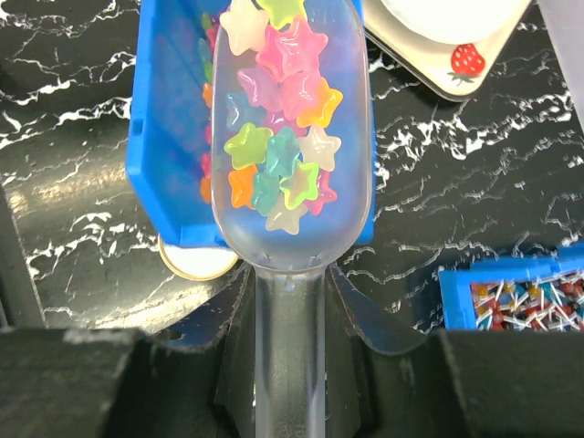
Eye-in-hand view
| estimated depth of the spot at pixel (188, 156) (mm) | 273 |
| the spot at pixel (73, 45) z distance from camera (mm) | 368 |
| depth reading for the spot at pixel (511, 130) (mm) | 471 |
